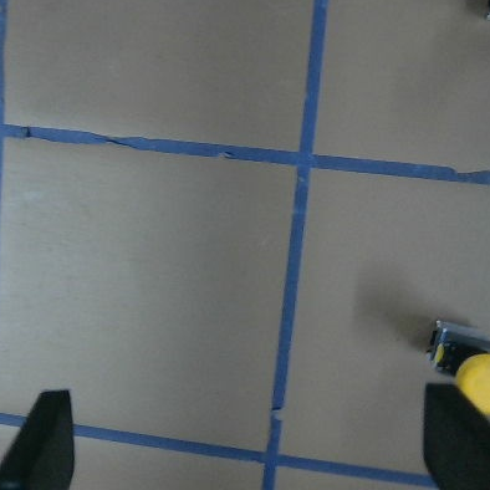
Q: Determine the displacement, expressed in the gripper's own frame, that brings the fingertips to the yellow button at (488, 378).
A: Move the gripper 0.178 m right, 0.092 m down and 0.217 m forward.
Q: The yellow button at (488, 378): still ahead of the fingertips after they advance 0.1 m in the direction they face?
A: Yes.
